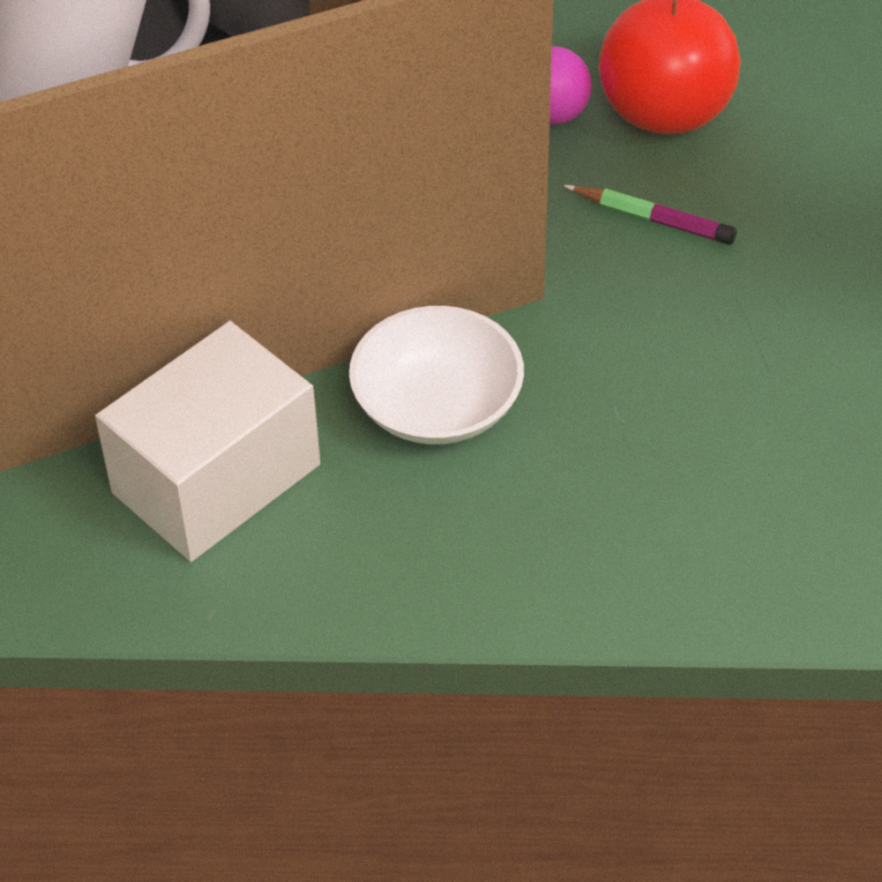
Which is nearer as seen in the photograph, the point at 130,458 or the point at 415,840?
the point at 130,458

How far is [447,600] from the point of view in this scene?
1010mm

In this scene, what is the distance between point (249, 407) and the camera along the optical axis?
1.005 metres

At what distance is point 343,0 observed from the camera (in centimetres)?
127.8

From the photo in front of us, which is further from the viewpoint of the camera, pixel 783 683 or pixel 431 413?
pixel 431 413

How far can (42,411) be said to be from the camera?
104.2cm

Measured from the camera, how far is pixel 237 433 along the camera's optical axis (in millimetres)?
996

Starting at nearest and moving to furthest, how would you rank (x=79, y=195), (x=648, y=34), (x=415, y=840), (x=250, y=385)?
1. (x=79, y=195)
2. (x=250, y=385)
3. (x=648, y=34)
4. (x=415, y=840)

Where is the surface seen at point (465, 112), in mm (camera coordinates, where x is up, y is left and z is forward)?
(153, -11, 1006)

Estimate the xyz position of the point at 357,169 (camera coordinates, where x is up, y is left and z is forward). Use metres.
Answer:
(0.126, 0.039, 1.006)

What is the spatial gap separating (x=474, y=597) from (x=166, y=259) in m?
0.212

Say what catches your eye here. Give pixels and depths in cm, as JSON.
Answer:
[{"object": "block", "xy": [210, 439], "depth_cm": 99.4}]

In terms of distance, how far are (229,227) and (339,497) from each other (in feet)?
0.468

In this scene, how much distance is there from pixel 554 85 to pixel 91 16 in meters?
0.295

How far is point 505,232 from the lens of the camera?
42.48 inches

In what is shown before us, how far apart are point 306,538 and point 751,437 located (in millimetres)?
225

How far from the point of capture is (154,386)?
3.328 feet

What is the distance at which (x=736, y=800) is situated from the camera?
6.274ft
